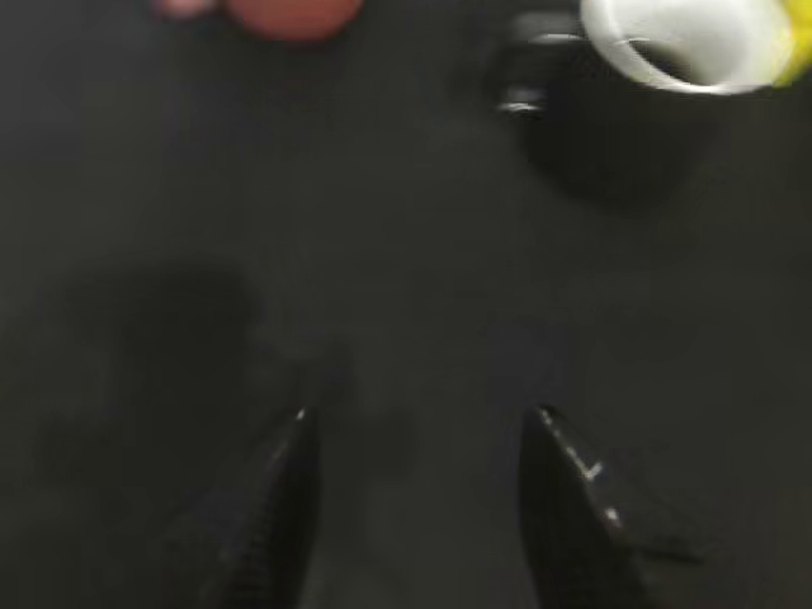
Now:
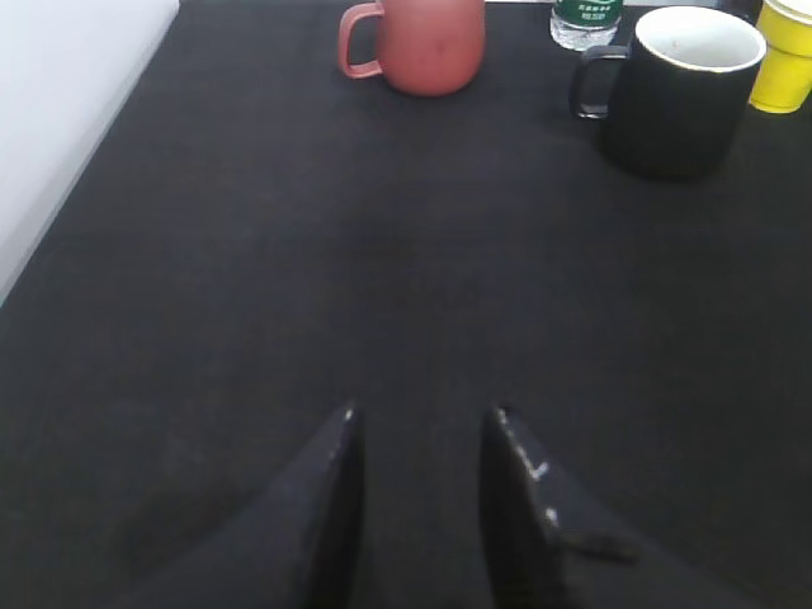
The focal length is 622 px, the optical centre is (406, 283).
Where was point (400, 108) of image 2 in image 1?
[246, 61]
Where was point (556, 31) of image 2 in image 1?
out of view
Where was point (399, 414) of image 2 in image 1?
out of view
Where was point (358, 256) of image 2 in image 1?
[171, 352]
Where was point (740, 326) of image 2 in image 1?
[674, 459]
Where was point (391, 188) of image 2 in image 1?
[226, 219]
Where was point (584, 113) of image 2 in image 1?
[507, 102]
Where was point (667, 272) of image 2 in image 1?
[594, 369]
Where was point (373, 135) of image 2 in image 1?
[203, 113]
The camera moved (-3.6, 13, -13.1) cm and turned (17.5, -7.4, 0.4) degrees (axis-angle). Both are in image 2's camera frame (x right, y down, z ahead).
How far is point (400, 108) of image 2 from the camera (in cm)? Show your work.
Match in image 1: (246, 61)
Lens distortion: small
Corrected for the turn = (246, 61) rotated by (-17.5, 7.4, -0.4) degrees = (336, 263)
Parallax in y = 263 - 108 = 155 px
Pixels from centre = 263 - 283 = -20 px
Depth = (focal length * move down - pixels from centre * move ahead) / parallax = (622 * 13 - (-20) * (-13.1)) / 155 = (8086 - 262) / 155 = 7824 / 155 = 50.5 cm
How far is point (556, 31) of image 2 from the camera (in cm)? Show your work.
Match in image 1: out of view, so can't triangulate
Depth ~ 56.6 cm
